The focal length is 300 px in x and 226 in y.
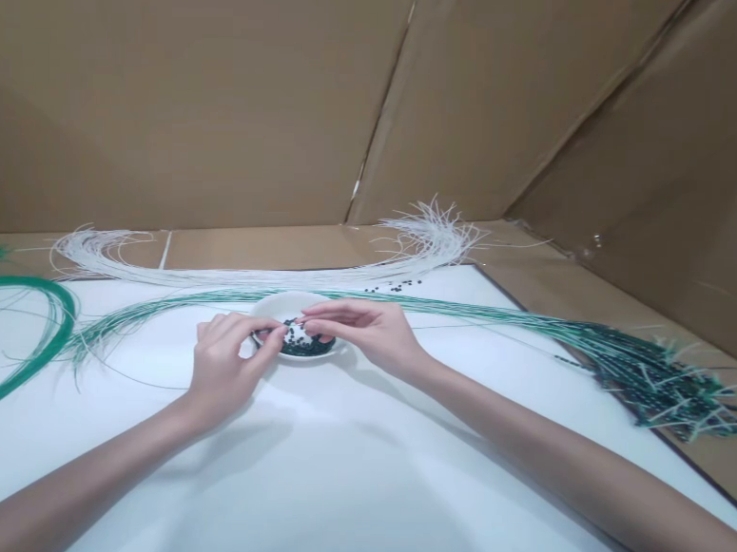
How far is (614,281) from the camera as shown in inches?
24.15

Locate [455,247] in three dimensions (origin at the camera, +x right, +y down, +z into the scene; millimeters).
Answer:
(131, -62, 572)

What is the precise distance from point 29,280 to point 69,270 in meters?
0.05

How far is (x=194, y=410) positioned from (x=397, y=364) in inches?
6.48

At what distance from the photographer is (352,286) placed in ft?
1.53

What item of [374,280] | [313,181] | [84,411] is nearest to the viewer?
[84,411]

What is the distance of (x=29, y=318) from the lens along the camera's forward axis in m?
0.26

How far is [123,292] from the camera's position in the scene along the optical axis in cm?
33.4

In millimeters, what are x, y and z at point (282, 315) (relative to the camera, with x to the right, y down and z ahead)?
(-93, 59, 326)

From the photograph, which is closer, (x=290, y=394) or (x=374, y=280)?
(x=290, y=394)

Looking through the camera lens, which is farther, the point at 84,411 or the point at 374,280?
the point at 374,280

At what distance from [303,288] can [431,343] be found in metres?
0.18

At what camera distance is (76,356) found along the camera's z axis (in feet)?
0.80

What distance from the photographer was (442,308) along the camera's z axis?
467mm

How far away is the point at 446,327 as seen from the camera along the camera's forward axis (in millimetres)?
429

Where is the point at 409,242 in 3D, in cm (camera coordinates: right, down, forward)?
(6.5, -7.9, 59.0)

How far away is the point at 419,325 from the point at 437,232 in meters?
0.26

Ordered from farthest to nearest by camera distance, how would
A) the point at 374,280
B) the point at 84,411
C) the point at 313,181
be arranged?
the point at 313,181 > the point at 374,280 > the point at 84,411

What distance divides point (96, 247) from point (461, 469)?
1.895ft

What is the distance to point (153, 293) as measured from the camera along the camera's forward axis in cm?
34.6

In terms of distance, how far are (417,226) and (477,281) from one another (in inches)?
7.35

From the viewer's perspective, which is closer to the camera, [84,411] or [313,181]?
[84,411]

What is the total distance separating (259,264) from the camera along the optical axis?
1.16 meters
